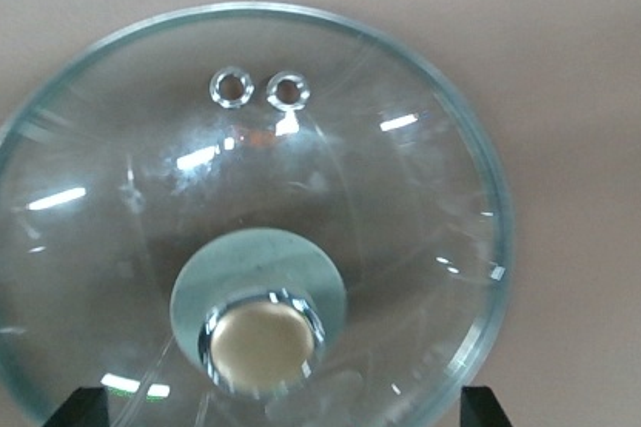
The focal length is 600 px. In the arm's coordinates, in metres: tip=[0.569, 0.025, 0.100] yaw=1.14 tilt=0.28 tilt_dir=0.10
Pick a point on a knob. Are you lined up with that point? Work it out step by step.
Knob: pixel (265, 347)
Going straight down, the gripper lands at: (273, 303)
Offset right in the picture ≈ -0.003 m
Offset up in the picture ≈ -0.017 m
Picture right, in the arm's axes = (cos(yaw), sin(yaw)) = (cos(1.14), sin(1.14)) = (0.418, 0.909)
Picture up, in the arm's axes = (-sin(yaw), cos(yaw)) = (-0.909, 0.418)
Move = offset right × picture right + offset up × picture up = -0.003 × (0.418, 0.909) + (-0.017) × (-0.909, 0.418) = (0.014, -0.010) m
New position = tip + move = (0.569, 0.025) + (0.014, -0.010) = (0.583, 0.015) m
Length of the move = √(0.014² + (-0.010)²) = 0.017 m
Lined up (within 0.02 m)? 0.017 < 0.02, so yes
